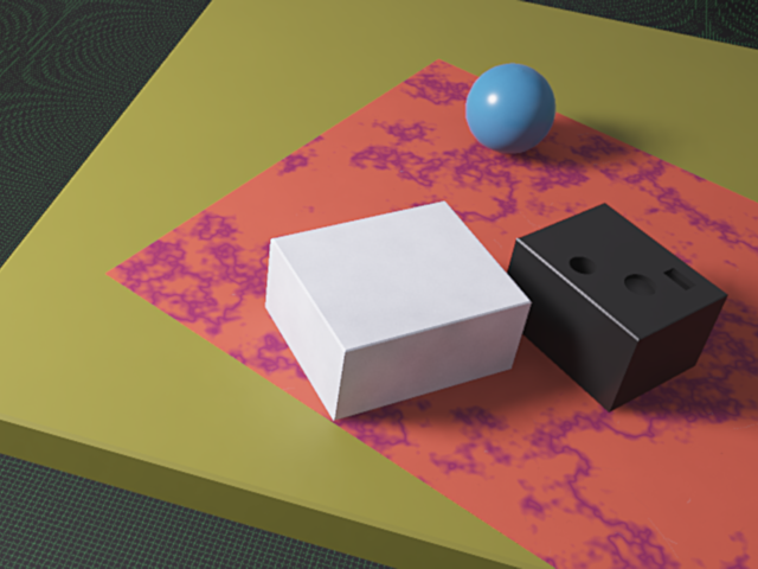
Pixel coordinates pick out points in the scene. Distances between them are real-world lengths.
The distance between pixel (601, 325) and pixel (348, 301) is 0.123 m.
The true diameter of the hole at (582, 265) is 0.014 m.
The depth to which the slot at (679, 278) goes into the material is 0.003 m.
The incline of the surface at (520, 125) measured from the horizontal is 78 deg.
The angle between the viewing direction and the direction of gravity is 49 deg.
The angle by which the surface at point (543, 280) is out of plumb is 0 deg.
